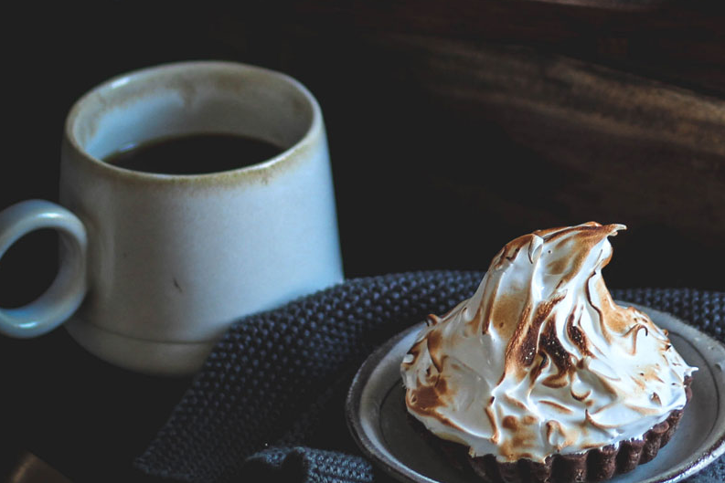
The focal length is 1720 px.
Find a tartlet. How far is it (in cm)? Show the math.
Position in the image: (546, 370)
Edge pixels: (405, 384), (679, 356)
Apparent size = √((679 - 405)² + (384 - 356)²) = 275 px
Real size ≈ 8.4 cm
Depth = focal length × real size / apparent size = 1720 × 8.4 / 275 = 52.5 cm
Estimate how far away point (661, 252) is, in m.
0.657
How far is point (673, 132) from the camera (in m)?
0.629
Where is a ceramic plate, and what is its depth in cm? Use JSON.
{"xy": [650, 477], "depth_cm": 52.0}
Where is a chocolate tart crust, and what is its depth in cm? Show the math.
Position in the image: (559, 464)
Edge pixels: (454, 466), (666, 444)
Apparent size = √((666 - 454)² + (466 - 444)²) = 213 px
Real size ≈ 6.4 cm
Depth = focal length × real size / apparent size = 1720 × 6.4 / 213 = 51.7 cm
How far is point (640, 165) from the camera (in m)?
0.643
